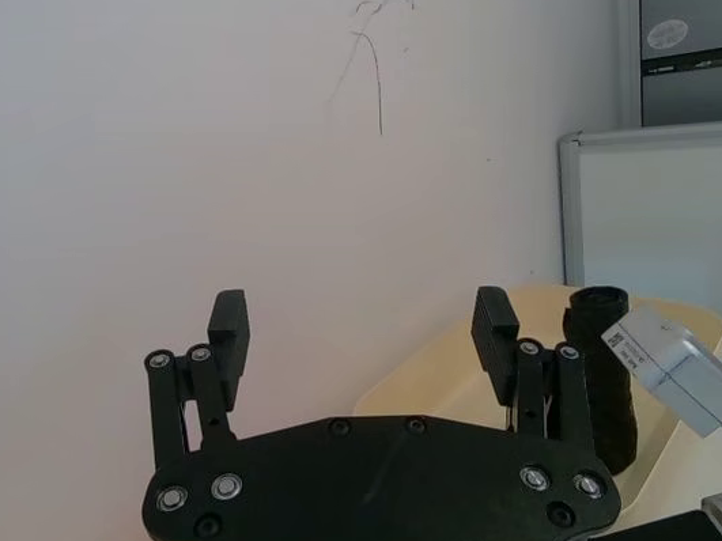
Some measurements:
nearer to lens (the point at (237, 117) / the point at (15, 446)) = the point at (15, 446)
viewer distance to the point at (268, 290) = 49 centimeters
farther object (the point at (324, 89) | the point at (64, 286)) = the point at (324, 89)
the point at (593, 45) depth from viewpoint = 101 centimeters
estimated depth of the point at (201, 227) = 43 centimeters
